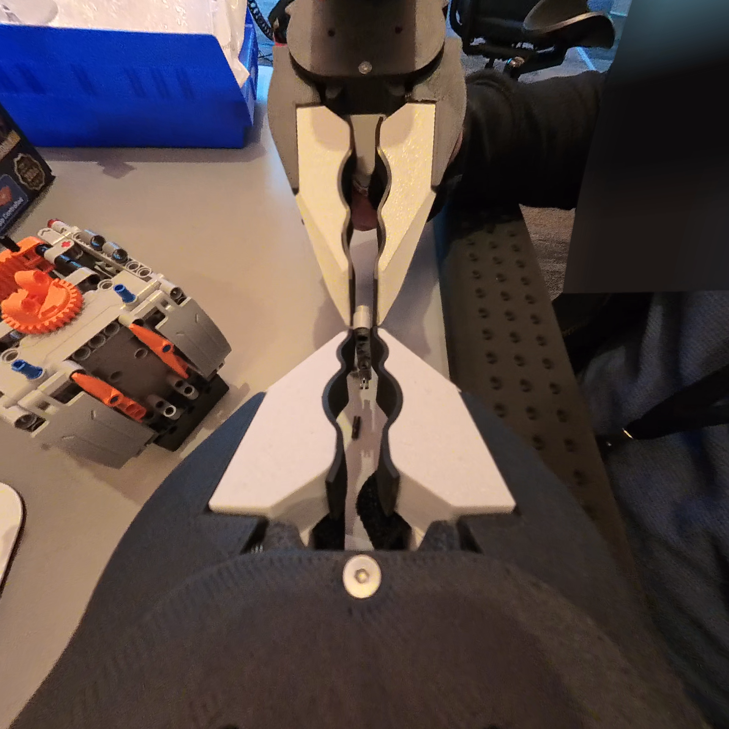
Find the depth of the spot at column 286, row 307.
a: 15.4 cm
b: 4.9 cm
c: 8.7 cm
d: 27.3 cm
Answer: d
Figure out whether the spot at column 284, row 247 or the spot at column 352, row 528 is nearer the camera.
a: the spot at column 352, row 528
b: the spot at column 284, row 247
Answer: a
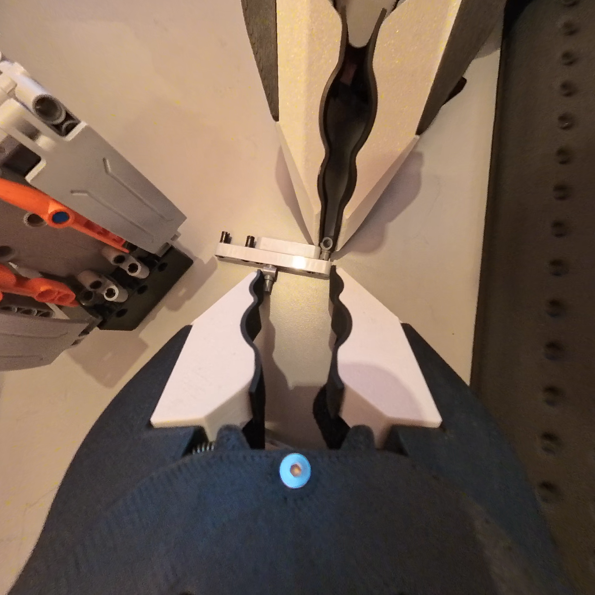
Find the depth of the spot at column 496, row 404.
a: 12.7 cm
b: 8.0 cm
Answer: a
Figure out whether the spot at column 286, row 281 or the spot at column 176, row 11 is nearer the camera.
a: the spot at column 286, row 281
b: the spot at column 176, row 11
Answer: a
